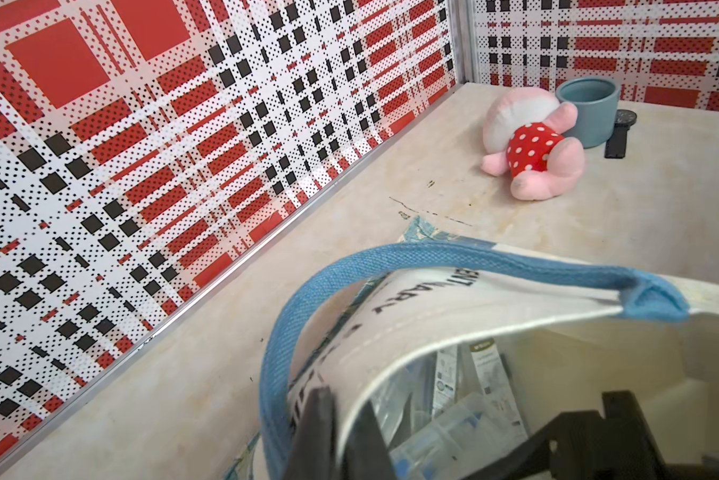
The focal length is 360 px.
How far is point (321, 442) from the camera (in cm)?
7.5
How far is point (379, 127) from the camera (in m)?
0.762
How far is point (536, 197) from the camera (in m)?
0.478
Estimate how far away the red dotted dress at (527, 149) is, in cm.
46.5
